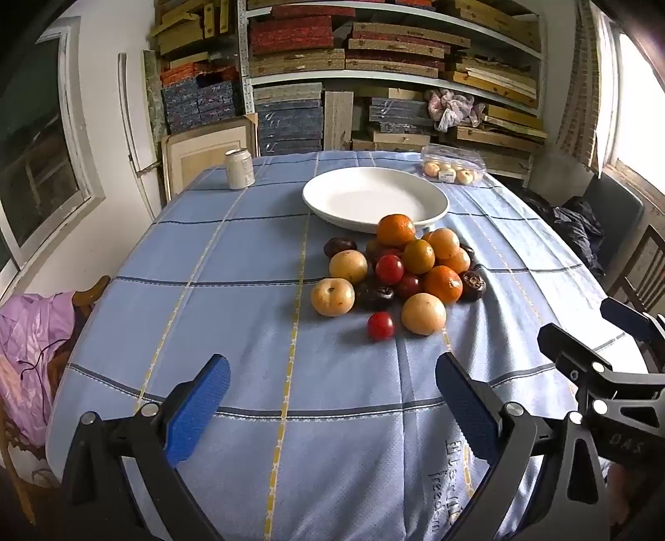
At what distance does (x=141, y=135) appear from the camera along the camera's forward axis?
101.0cm

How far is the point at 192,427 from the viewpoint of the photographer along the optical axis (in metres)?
0.071

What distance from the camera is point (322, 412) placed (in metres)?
0.193

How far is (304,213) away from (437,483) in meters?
0.421

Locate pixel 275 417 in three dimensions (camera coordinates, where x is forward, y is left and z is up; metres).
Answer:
(0.188, 0.048, -0.112)

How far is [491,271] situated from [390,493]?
30.8 centimetres

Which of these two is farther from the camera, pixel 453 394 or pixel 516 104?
pixel 516 104

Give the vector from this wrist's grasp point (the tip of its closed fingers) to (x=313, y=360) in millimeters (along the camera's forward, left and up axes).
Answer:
(100, 19, -37)

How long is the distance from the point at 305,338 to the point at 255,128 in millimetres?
1399

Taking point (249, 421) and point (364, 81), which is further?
point (364, 81)

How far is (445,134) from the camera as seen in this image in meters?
1.230

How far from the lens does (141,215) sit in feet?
3.904

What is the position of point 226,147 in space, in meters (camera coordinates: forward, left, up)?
(1.219, 0.611, 0.769)

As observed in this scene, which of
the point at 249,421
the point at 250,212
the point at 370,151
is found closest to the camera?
the point at 249,421

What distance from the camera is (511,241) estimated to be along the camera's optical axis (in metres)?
0.374

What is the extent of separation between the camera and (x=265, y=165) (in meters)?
0.652

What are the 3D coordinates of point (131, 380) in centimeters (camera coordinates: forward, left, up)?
(19.8, 21.9, -10.6)

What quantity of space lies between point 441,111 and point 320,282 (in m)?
1.421

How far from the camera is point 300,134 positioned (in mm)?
1316

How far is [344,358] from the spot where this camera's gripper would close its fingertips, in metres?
0.108

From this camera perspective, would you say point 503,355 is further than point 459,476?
Yes

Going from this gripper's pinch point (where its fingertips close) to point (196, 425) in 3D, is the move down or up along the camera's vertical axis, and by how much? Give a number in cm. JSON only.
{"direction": "down", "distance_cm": 1.8}

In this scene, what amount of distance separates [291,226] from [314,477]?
13.76 inches

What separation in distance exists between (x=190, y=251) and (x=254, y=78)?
130.0cm

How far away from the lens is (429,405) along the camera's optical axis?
19.1 cm

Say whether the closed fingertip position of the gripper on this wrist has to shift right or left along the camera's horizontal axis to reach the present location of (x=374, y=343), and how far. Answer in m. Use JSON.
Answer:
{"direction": "right", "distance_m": 0.040}

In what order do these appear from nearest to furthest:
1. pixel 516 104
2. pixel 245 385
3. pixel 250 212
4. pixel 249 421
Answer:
pixel 249 421 < pixel 245 385 < pixel 250 212 < pixel 516 104
